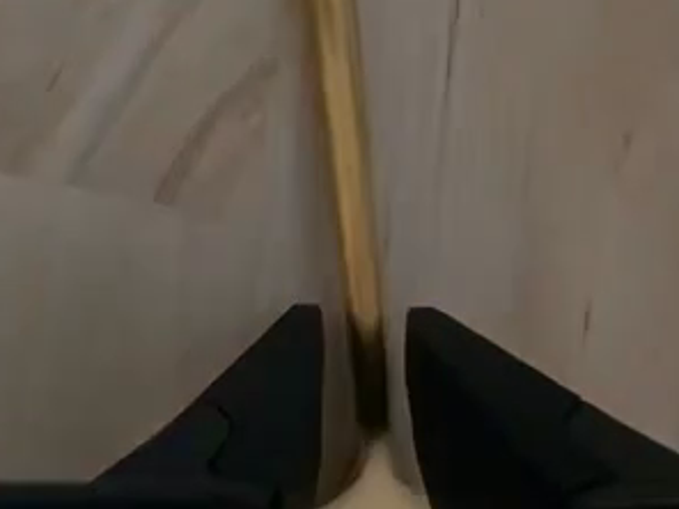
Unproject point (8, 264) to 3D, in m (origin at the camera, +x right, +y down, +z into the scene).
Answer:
(-0.047, 0.001, 0.102)

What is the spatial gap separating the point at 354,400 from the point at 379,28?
0.207 ft

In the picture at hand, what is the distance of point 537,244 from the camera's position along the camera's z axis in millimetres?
135

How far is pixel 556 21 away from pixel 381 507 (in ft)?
0.31

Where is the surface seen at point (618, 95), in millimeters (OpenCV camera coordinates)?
(54, -31, 146)

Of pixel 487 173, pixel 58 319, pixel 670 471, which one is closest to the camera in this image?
pixel 670 471

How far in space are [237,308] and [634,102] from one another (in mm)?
90

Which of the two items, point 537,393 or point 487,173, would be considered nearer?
point 537,393

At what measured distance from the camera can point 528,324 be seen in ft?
0.44

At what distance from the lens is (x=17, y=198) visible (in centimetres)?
10.3

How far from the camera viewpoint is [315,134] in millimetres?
121

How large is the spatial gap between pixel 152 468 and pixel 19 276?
0.05 m

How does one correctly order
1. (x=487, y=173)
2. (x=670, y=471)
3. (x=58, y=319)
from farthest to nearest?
1. (x=487, y=173)
2. (x=58, y=319)
3. (x=670, y=471)

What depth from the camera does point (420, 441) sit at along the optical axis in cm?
9.7

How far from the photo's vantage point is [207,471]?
0.201 ft

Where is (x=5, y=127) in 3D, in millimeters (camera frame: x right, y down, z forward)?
(-48, -18, 104)

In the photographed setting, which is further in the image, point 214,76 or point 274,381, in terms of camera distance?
point 214,76

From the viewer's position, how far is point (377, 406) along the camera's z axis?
11.6 cm

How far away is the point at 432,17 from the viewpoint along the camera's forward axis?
5.20 inches

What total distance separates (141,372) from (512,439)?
0.06m

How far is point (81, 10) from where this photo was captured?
4.31 inches

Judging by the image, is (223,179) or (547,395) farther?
(223,179)

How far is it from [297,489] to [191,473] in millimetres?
15
